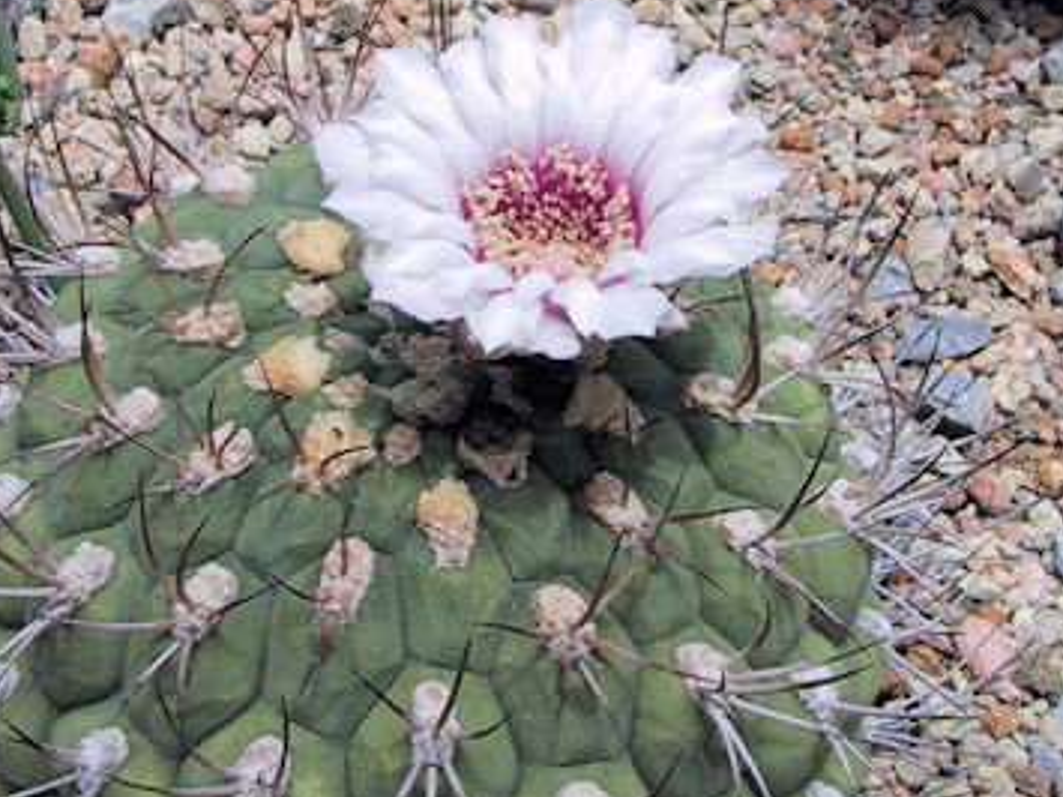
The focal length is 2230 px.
1. What's the grasp width for the white flower located at (549, 178)?
roughly 0.049 m
2. Report the depth value at the pink flower center located at (552, 214).
roughly 0.248 m
3. The length of the pink flower center located at (552, 214) is what?
roughly 0.020 m
4. What's the distance from my viewpoint to the white flower located at (549, 178)?
roughly 0.249 m
